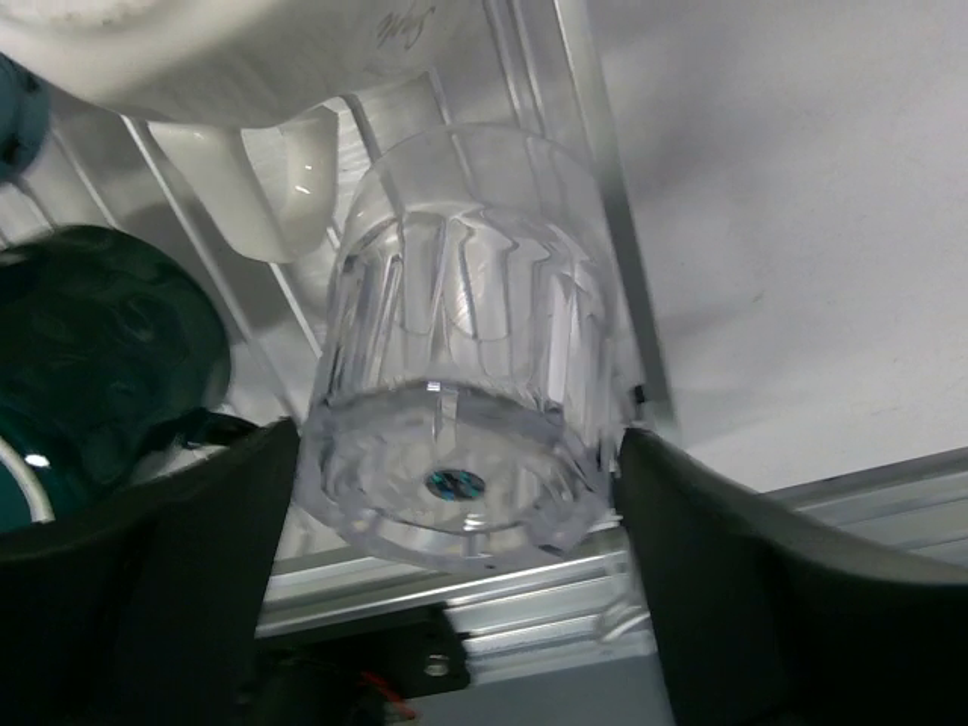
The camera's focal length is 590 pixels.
Operator: whats the distance gripper tips -> the white mug located at <226, 61>
Measure in cm.
Robot: around 9.8 centimetres
Operator: whats the distance gripper tips -> the teal mug located at <91, 363>
Measure in cm.
Robot: around 10.2 centimetres
